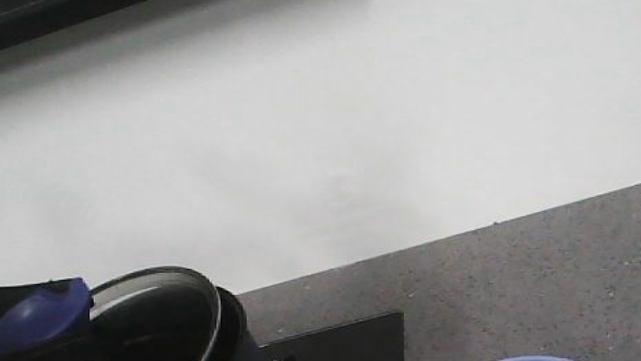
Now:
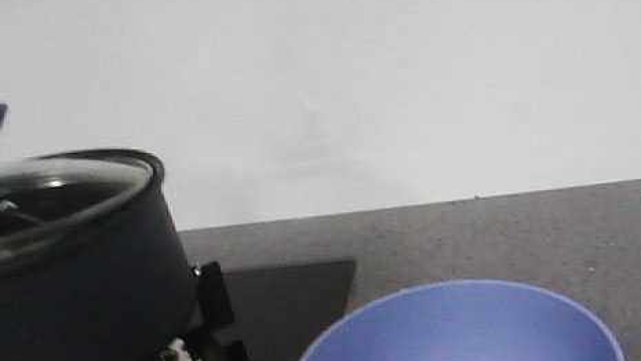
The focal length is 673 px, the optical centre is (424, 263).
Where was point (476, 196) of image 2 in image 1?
[495, 222]
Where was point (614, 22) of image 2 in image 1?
[598, 50]
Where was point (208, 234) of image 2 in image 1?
[264, 296]
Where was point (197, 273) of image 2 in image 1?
out of view
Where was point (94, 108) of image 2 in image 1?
[142, 209]
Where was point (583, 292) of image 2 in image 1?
[609, 321]
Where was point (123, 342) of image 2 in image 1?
out of view
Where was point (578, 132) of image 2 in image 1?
[579, 149]
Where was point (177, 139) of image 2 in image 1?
[219, 221]
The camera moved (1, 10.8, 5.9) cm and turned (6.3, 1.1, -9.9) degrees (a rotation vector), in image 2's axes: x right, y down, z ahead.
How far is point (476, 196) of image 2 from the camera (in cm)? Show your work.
Match in image 1: (495, 222)
Lens distortion: small
Corrected for the turn = (495, 222) rotated by (-6.3, -1.1, 9.9) degrees = (482, 307)
Parallax in y = 307 − 196 = 111 px
Pixels from centre = 307 − 263 = 44 px
Depth = (focal length × move down − pixels from centre × move ahead) / parallax = (673 × 10.8 − 44 × 5.9) / 111 = (7268.4 − 259.6) / 111 = 7008.8 / 111 = 63.1 cm
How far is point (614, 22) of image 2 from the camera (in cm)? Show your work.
Match in image 1: (598, 50)
Lens distortion: small
Corrected for the turn = (598, 50) rotated by (-6.3, -1.1, 9.9) degrees = (607, 160)
Parallax in y = 160 − 22 = 138 px
Pixels from centre = 160 − 263 = -103 px
Depth = (focal length × move down − pixels from centre × move ahead) / parallax = (673 × 10.8 − (-103) × 5.9) / 138 = (7268.4 − (-607.7)) / 138 = 7876.1 / 138 = 57.1 cm
